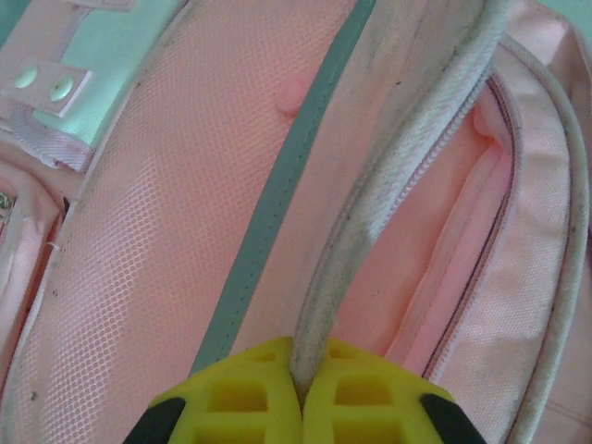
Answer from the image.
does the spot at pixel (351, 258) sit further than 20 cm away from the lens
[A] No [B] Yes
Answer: A
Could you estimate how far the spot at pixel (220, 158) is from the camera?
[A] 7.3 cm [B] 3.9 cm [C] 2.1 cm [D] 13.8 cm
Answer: D
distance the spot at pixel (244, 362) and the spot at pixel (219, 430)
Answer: 1.8 cm.
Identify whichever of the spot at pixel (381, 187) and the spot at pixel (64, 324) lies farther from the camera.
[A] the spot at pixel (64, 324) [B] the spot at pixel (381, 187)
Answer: A
